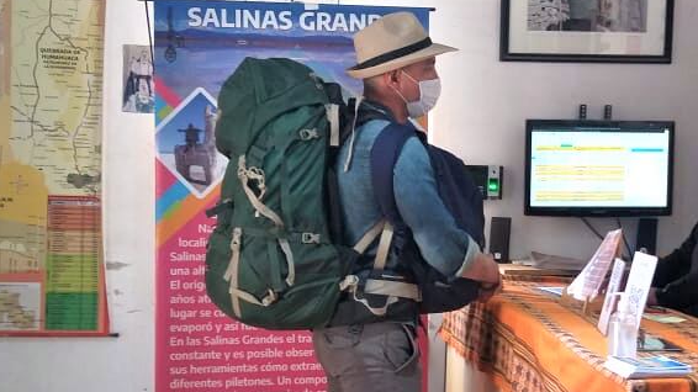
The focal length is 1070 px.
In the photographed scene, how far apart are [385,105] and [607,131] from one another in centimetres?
124

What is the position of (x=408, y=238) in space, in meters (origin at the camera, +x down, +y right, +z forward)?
(0.10, 0.14, 2.45)

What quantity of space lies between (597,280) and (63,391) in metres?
1.96

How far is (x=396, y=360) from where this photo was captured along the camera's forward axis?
2.51 metres

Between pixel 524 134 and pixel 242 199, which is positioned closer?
pixel 242 199

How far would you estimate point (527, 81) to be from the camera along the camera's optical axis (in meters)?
3.66

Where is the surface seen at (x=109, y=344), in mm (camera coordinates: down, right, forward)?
(486, -773, 3604)

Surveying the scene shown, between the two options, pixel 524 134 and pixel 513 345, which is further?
pixel 524 134

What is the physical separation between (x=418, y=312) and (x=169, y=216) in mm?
1001

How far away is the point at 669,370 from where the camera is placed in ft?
6.04

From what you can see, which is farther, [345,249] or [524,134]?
[524,134]

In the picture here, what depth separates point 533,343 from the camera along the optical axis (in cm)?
232

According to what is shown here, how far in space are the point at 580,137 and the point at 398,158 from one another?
4.44 ft

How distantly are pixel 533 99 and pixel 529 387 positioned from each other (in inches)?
61.0

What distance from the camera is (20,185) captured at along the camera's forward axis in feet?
11.6

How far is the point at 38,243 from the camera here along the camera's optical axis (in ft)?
11.7

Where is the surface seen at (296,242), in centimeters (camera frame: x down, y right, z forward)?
(10, -11, 241)

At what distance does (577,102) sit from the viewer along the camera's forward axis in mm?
3680

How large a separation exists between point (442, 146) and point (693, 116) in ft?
2.99

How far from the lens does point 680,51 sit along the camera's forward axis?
12.1 feet

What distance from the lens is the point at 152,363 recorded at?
3631 mm
